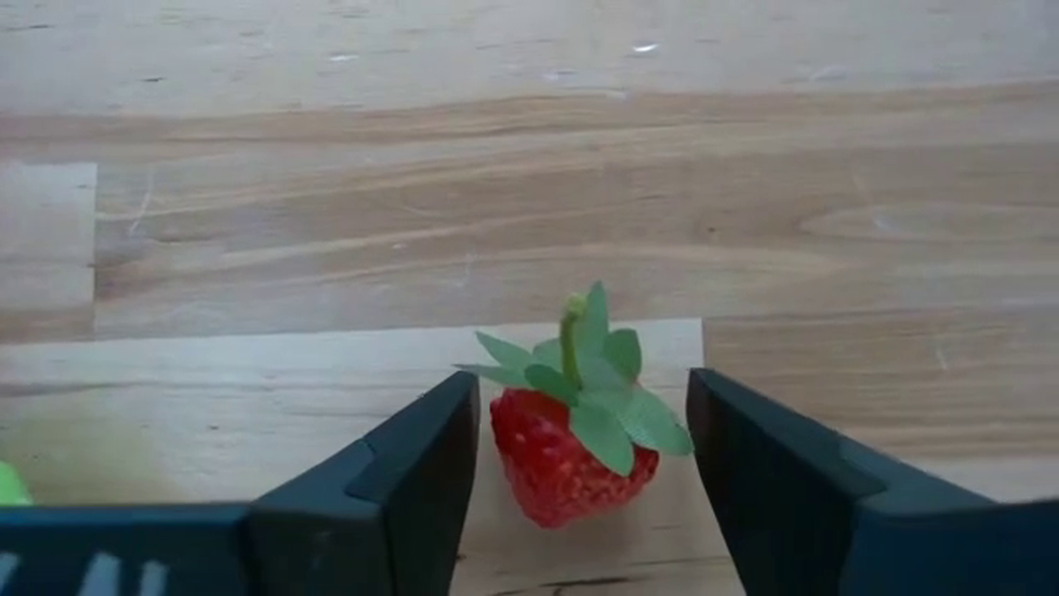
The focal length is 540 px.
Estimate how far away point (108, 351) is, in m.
0.13
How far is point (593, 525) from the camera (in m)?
0.12
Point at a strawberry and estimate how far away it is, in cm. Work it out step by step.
Location: (563, 456)
Endpoints: (495, 443), (638, 381)
Size in pixels = sqrt((638 - 495)^2 + (443 - 381)^2) = 156 px
Real size ≈ 2.9 cm
Depth = focal length * real size / size in pixels = 540 * 2.9 / 156 = 10.0 cm
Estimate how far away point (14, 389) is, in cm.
12.9
